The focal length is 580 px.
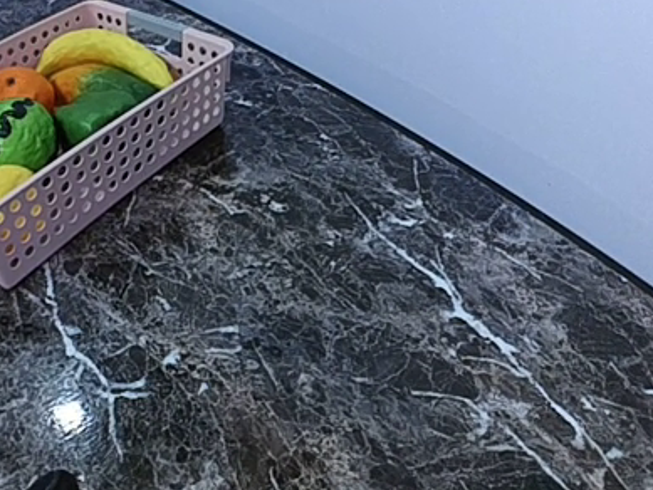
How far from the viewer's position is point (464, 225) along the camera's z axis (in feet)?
1.586

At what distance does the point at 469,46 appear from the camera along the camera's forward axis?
1.643 ft

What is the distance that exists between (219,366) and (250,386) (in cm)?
2.6

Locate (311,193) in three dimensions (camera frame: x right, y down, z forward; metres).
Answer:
(-0.013, -0.044, 0.490)

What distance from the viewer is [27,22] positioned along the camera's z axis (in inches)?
26.71

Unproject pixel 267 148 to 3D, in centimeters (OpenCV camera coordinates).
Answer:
(-5.4, -9.0, 52.8)

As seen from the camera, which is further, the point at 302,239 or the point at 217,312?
the point at 302,239

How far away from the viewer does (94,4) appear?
54.3 cm

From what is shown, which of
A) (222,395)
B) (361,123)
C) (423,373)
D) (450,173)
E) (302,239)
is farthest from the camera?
(361,123)

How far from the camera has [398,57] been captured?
562 millimetres

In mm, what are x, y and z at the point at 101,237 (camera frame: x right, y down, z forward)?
(-177, -5, 429)

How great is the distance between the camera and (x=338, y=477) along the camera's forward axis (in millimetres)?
322

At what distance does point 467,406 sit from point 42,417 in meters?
0.274

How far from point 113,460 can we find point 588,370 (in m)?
0.331

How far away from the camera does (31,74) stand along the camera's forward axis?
18.41 inches

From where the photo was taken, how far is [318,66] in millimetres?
648

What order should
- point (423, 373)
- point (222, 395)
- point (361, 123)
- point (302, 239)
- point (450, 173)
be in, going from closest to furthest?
point (222, 395)
point (423, 373)
point (302, 239)
point (450, 173)
point (361, 123)

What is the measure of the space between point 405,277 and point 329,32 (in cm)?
31.6

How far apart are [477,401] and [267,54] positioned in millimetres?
496

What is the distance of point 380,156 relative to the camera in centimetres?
53.5

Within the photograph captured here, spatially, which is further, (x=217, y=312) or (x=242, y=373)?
(x=217, y=312)

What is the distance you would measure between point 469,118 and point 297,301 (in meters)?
0.263

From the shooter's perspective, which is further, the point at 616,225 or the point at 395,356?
the point at 616,225
